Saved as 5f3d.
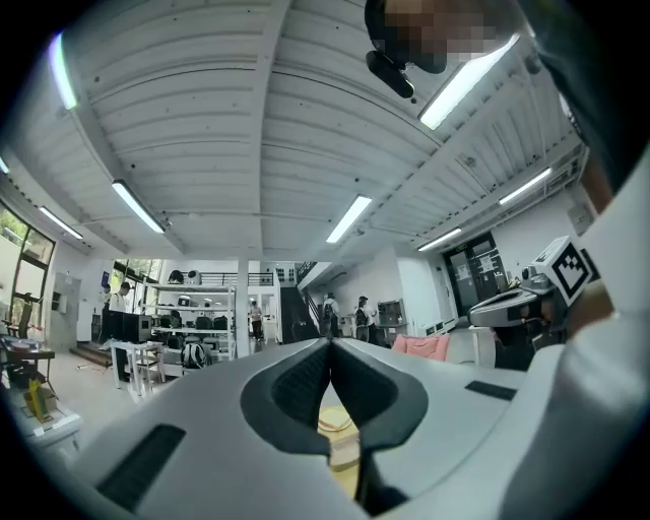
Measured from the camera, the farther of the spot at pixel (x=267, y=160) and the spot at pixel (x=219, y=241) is the spot at pixel (x=219, y=241).
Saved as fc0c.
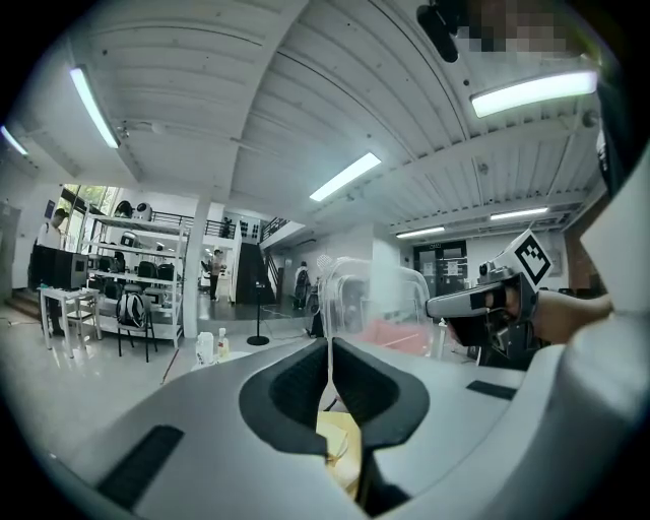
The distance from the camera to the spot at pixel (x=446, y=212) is 2.97 m.
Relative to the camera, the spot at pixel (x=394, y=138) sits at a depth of 1.44 m.
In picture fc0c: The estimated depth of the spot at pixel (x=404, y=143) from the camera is 1.48 m.
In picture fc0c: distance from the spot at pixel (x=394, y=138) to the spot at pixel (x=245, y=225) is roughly 6.44 m
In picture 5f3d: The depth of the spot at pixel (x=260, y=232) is 2.60 m.
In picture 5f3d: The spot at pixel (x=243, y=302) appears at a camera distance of 3.06 m.
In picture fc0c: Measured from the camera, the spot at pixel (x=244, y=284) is 4.47 m away.
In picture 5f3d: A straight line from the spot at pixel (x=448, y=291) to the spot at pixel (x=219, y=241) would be 6.69 m long.
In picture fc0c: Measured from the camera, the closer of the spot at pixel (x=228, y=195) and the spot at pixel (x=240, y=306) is the spot at pixel (x=228, y=195).
